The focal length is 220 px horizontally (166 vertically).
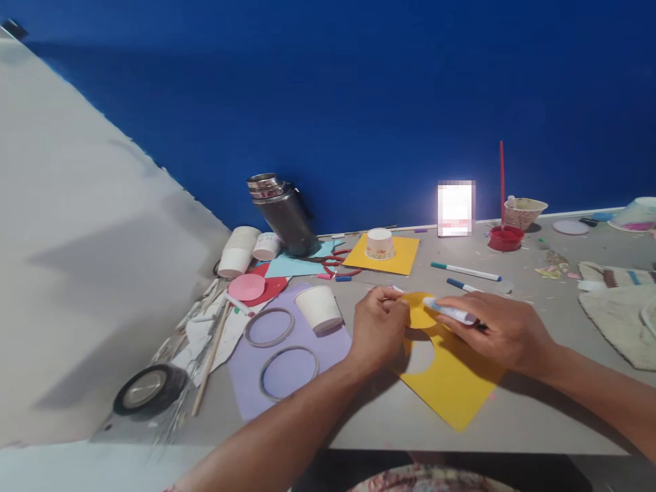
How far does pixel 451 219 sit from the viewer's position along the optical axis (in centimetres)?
43.4

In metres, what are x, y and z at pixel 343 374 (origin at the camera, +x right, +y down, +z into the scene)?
(0.018, 0.178, 0.227)

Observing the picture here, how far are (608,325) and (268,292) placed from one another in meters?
0.563

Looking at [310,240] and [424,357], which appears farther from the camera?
[310,240]

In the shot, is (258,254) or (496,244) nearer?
(496,244)

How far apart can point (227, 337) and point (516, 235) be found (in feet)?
2.013

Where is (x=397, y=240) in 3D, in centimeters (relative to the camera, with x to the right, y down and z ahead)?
(17.4, -1.7, 51.4)

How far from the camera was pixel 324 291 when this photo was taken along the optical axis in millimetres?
382

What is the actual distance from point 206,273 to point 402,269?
1.464ft

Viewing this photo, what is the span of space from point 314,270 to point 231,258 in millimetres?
192

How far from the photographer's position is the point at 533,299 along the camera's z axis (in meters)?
0.301

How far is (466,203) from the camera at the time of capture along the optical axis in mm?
433

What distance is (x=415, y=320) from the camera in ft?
0.951

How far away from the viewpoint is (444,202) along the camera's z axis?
42.8 cm

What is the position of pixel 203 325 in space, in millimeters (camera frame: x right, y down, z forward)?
(-223, 196, 453)

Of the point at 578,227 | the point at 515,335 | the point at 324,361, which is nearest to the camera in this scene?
the point at 515,335

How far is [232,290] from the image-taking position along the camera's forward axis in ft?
1.653

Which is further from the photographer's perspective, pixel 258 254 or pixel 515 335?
pixel 258 254

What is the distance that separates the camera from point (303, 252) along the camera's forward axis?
55.4cm

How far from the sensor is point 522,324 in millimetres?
174

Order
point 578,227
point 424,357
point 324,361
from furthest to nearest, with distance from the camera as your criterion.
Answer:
point 578,227 > point 324,361 > point 424,357

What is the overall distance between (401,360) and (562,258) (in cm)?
40.0

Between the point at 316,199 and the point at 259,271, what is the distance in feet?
0.996
